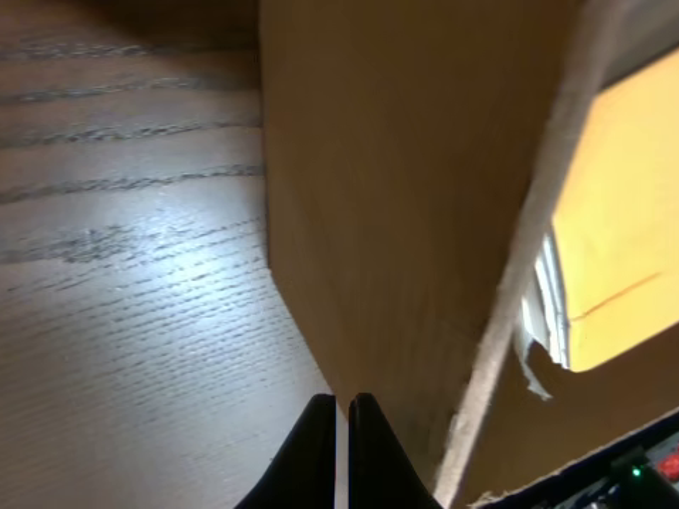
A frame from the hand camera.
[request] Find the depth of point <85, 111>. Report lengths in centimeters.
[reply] Approx. 11.5 cm
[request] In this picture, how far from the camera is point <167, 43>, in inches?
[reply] Approx. 4.5 in
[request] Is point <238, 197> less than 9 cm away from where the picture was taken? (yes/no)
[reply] No
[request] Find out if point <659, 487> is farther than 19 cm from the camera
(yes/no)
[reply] Yes
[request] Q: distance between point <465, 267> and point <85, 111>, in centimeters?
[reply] Approx. 10.4 cm
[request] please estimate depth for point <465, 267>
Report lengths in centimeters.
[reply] Approx. 6.1 cm
